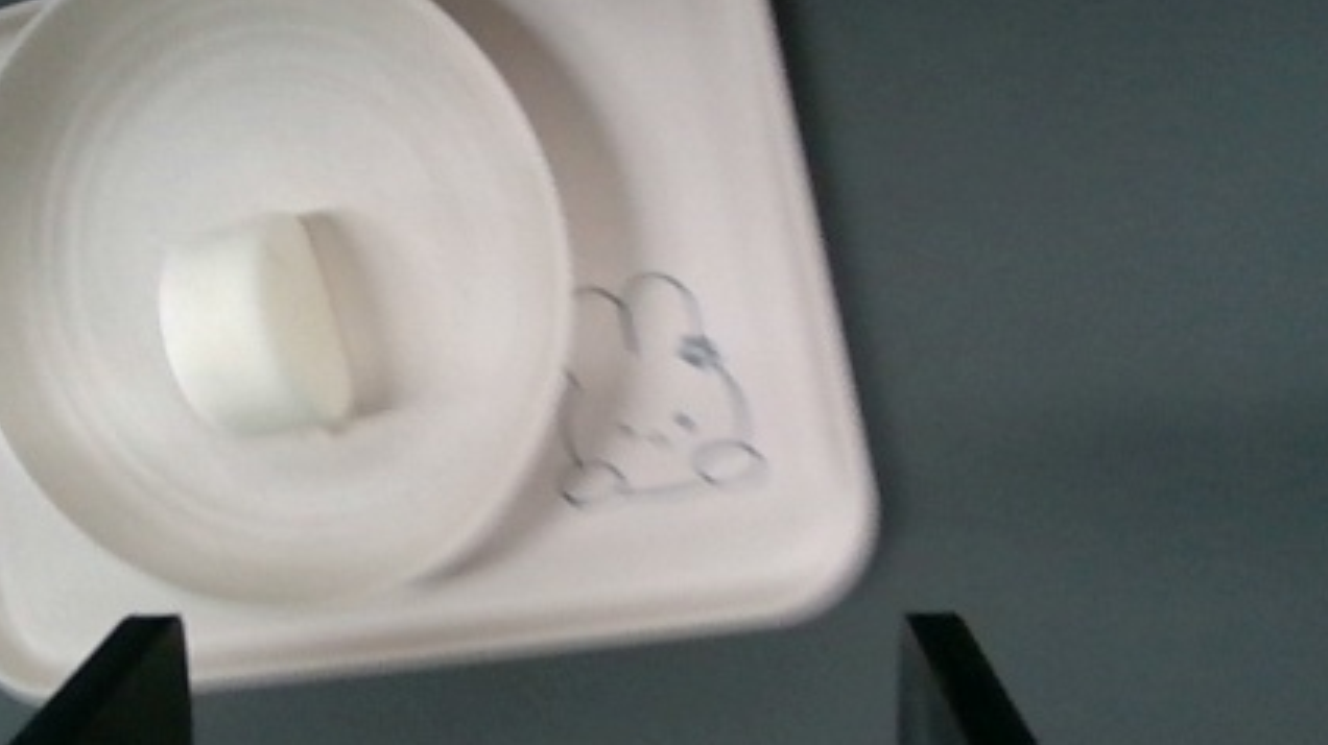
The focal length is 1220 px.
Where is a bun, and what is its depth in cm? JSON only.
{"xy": [264, 320], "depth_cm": 32.3}
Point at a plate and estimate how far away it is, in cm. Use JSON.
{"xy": [95, 98], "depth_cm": 35.5}
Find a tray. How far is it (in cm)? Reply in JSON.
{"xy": [768, 98], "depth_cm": 32.1}
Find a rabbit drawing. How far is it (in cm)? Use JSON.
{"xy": [656, 402], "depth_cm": 34.0}
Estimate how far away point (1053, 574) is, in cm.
32.2
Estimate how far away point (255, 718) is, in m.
0.385
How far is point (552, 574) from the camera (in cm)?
35.2
